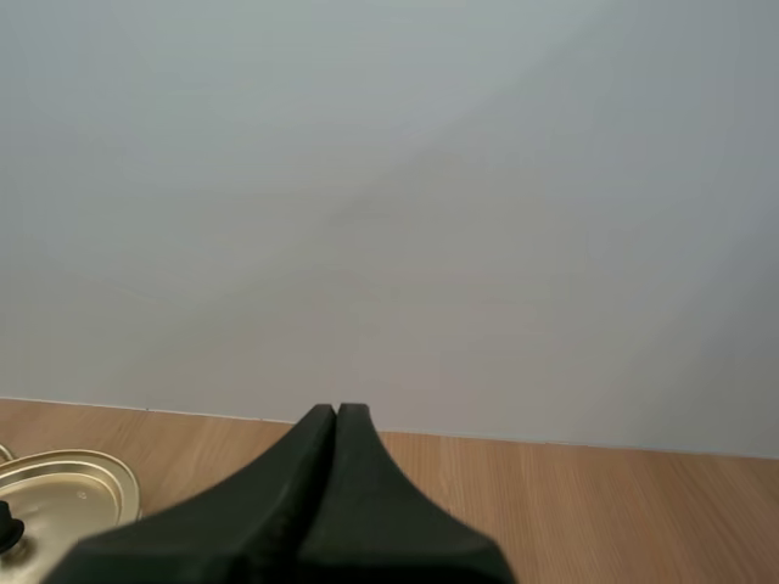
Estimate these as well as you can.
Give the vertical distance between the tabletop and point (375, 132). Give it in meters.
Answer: 0.315
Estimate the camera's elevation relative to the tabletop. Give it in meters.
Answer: 0.374
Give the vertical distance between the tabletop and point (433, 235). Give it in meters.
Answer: 0.229
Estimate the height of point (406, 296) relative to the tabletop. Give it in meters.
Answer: 0.168
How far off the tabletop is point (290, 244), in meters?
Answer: 0.215
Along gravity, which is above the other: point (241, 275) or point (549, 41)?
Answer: point (549, 41)
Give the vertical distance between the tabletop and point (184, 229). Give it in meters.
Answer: 0.226
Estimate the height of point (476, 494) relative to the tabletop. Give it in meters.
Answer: 0.000
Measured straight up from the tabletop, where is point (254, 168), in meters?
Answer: 0.283
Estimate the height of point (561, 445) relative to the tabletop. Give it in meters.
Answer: 0.000
